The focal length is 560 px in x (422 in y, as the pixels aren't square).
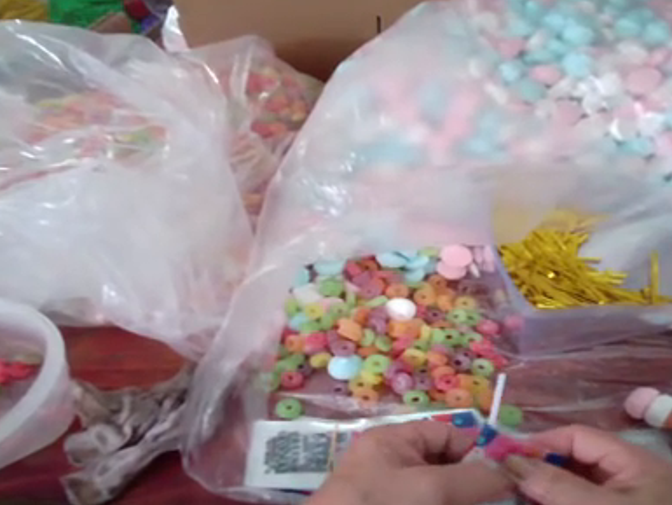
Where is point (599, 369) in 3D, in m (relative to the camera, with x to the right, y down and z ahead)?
(0.190, 0.112, 0.383)

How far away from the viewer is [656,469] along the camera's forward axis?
23.5 centimetres

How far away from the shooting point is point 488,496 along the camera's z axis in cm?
24.2

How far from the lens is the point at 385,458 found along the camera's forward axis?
25.0 centimetres

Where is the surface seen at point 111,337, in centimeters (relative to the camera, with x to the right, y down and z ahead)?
(-17.3, 8.9, 45.3)

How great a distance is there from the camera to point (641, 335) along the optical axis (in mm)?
395

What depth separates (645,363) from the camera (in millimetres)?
387

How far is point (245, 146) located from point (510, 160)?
22.5 cm

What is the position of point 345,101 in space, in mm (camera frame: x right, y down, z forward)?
(10, -155, 444)

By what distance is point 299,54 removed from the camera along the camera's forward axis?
27.61 inches

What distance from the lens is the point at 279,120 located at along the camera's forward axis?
58.0 cm

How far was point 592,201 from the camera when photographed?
447 mm

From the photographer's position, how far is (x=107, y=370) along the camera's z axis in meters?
0.425
